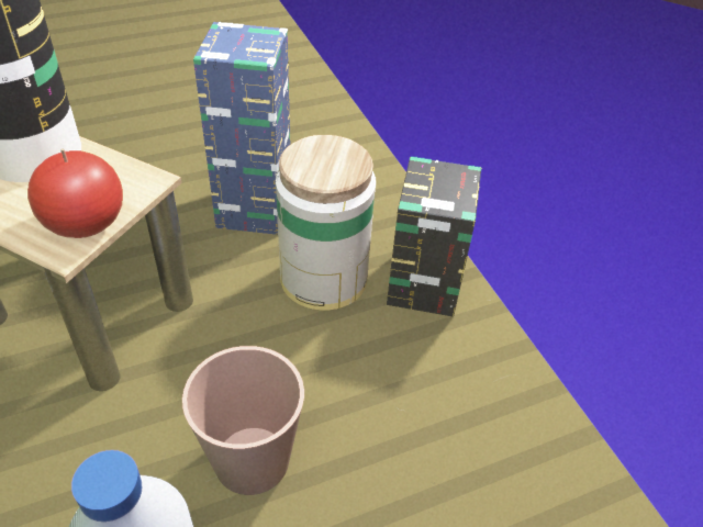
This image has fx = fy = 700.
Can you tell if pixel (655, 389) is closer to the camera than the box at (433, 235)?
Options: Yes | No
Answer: No
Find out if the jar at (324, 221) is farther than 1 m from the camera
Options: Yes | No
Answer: No
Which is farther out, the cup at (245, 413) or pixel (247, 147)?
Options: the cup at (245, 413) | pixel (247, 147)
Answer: pixel (247, 147)
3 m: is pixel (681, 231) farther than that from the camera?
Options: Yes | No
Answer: No
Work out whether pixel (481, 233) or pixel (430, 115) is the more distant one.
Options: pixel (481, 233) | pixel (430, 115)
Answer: pixel (430, 115)
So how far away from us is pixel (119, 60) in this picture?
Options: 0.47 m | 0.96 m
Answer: 0.96 m
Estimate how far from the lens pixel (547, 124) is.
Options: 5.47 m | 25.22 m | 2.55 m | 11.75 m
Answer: 2.55 m
